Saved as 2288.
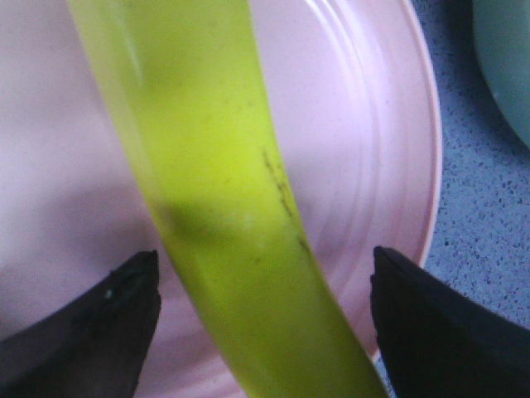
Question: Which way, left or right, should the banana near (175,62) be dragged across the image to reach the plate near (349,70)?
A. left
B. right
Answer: B.

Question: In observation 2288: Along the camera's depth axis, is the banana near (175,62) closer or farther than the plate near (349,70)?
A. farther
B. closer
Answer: B.

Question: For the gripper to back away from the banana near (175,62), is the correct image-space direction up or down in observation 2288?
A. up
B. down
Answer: B.

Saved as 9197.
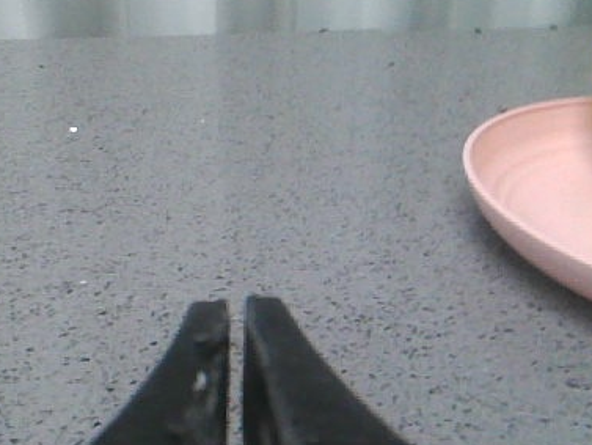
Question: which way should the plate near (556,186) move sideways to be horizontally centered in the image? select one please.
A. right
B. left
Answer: B.

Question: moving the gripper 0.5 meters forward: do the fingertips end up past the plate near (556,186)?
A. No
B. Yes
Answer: B.

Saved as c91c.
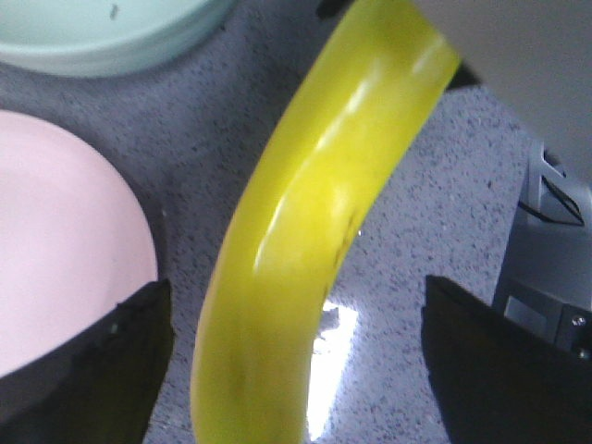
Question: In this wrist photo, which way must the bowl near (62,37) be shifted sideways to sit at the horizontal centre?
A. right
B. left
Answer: A.

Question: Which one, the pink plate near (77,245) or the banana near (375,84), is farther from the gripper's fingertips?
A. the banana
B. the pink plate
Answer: B.

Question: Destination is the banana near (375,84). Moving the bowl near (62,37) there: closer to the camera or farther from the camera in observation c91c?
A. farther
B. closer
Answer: B.

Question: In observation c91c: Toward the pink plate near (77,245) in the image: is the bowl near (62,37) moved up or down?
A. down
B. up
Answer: A.

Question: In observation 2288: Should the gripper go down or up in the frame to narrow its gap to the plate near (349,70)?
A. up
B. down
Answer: A.

